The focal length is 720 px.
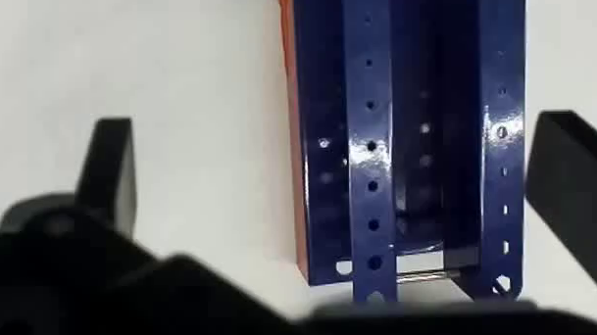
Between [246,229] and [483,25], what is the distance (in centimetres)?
18.7

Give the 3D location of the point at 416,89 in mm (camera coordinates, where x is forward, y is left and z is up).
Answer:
(417, -67, 45)

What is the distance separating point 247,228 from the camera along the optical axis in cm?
45.4

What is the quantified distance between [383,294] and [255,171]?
113 mm

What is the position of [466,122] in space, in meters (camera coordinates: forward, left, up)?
(0.398, -0.090, 0.025)

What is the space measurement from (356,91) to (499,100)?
77 millimetres

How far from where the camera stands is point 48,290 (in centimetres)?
10.1

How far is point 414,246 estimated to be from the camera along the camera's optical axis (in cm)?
43.8

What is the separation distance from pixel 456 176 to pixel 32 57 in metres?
0.255

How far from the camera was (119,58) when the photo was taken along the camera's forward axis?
419mm

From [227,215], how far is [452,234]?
13.5cm

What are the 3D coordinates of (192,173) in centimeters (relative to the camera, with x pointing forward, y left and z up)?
(44.1, 6.6, -0.4)

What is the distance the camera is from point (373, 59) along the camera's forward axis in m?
0.366

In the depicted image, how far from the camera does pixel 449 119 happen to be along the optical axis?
0.412 metres

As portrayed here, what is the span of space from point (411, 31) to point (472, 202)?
0.100m

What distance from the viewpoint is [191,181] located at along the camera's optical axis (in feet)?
1.452

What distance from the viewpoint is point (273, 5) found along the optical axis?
42.1 cm

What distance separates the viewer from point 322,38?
0.375 meters
